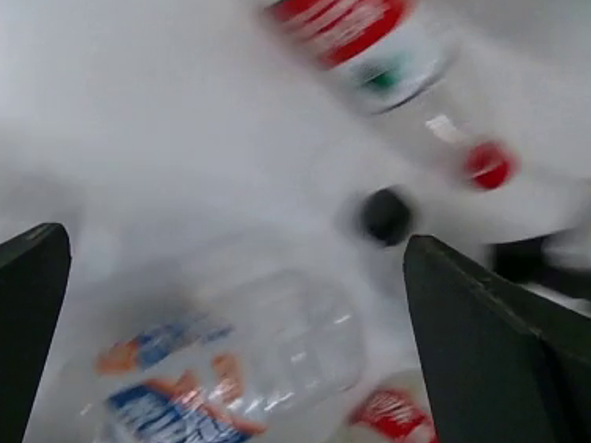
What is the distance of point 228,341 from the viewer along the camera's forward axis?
0.304 metres

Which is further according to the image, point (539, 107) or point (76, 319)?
point (539, 107)

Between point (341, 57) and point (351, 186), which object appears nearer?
point (341, 57)

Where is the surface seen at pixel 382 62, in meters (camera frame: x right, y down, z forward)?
(0.046, -0.085, 0.327)

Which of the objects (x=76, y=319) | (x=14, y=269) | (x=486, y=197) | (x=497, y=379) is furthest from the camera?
(x=486, y=197)

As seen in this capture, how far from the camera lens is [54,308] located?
14.1 cm

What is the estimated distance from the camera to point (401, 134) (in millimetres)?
408

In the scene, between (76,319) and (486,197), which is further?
(486,197)

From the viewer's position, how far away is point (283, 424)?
15.56 inches

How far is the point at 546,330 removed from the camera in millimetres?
89

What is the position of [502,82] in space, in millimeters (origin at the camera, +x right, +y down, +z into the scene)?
(150, -102, 451)

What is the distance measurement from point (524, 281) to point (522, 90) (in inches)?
7.21

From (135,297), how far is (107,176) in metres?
0.068

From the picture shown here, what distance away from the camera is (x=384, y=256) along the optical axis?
0.417 metres

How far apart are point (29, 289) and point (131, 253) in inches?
8.08

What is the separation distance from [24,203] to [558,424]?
0.276 m

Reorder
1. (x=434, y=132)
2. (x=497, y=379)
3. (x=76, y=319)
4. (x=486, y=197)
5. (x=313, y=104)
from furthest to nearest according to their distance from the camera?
(x=486, y=197), (x=434, y=132), (x=313, y=104), (x=76, y=319), (x=497, y=379)

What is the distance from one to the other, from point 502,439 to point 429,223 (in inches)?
13.59

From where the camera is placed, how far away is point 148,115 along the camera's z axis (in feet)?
1.056

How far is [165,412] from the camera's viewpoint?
283 millimetres

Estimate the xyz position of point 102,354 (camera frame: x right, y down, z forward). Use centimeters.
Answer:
(-9.6, 6.6, 30.6)

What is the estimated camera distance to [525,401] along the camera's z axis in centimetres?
8.7

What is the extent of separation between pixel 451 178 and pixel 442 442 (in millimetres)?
331
